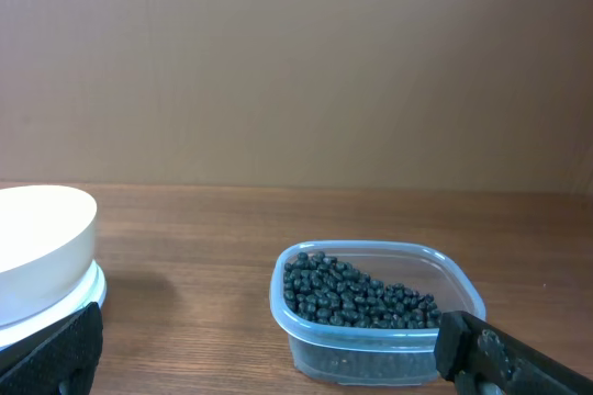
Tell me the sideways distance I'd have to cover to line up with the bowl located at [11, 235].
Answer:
left by 0.281 metres
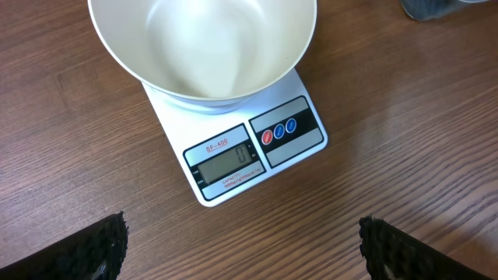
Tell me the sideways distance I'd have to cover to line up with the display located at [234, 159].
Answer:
left by 0.015 metres
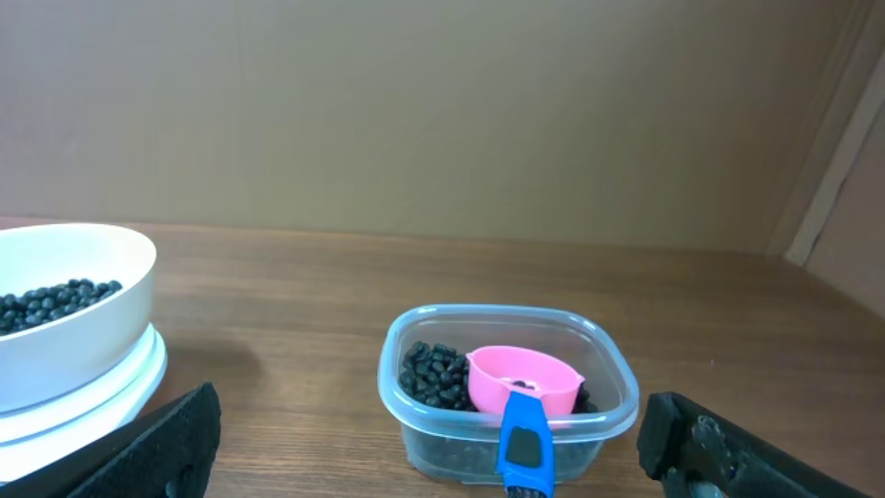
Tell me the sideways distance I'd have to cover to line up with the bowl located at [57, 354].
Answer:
left by 0.219 metres
